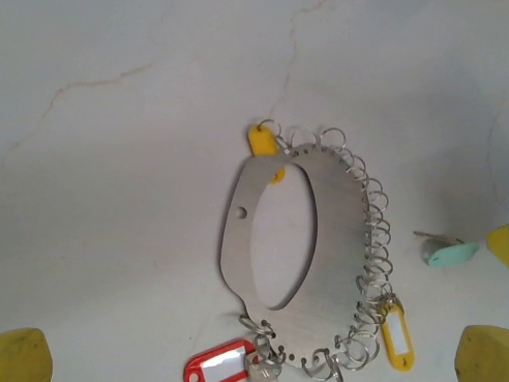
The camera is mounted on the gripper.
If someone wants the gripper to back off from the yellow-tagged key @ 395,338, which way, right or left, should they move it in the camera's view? left
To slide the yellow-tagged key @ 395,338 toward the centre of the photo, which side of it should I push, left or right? right
